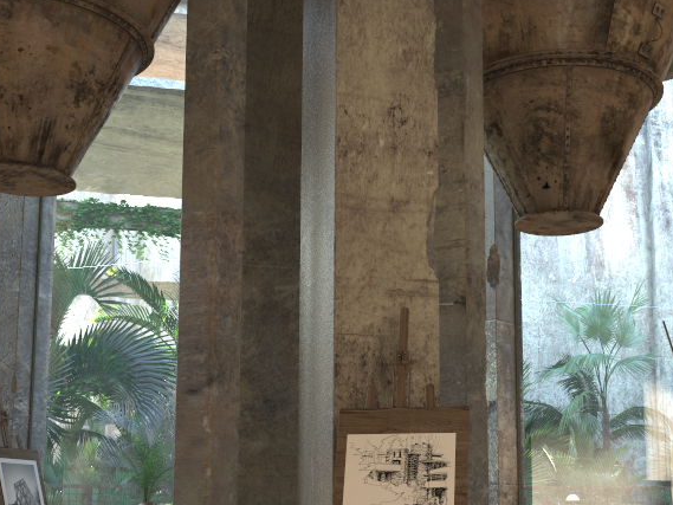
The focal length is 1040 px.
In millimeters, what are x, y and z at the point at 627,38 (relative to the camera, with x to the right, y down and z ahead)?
(2539, -1856, 9147)

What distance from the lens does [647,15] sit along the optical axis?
30.1ft

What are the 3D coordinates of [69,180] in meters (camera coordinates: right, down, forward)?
(-2.15, -0.57, 8.67)

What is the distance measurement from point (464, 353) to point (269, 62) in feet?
12.6

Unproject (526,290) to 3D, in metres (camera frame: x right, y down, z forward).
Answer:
(9.50, 1.88, 51.44)

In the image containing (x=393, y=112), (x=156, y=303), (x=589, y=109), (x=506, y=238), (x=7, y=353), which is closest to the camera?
(x=393, y=112)

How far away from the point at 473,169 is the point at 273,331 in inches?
102

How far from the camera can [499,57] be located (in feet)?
30.6

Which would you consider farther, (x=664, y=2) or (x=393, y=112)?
(x=664, y=2)

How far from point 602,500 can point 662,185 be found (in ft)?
58.6

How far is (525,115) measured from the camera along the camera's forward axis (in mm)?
9311

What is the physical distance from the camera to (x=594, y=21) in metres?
9.04

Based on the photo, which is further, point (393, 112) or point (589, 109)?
point (589, 109)

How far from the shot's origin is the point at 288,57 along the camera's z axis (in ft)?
32.9

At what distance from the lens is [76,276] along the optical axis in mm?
39791

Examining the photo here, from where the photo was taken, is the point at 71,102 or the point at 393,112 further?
the point at 71,102

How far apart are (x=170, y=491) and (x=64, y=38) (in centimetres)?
3501

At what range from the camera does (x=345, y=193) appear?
6061 millimetres

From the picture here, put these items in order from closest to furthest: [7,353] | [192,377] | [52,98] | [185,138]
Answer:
[192,377] < [185,138] < [52,98] < [7,353]

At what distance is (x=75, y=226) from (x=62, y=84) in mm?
37974

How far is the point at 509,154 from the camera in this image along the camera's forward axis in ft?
31.2

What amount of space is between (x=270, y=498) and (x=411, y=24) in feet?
15.6

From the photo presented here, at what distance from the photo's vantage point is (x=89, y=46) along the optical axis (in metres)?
8.46
